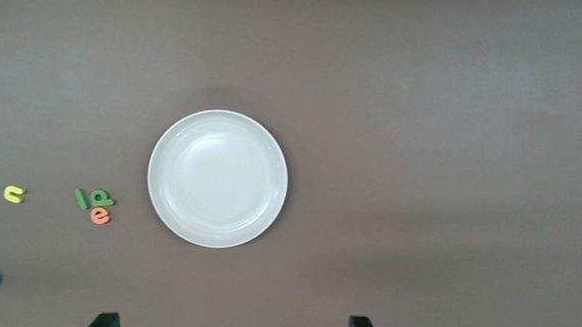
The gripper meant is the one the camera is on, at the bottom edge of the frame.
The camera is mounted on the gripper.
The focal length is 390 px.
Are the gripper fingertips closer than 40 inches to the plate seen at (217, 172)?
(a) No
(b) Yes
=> b
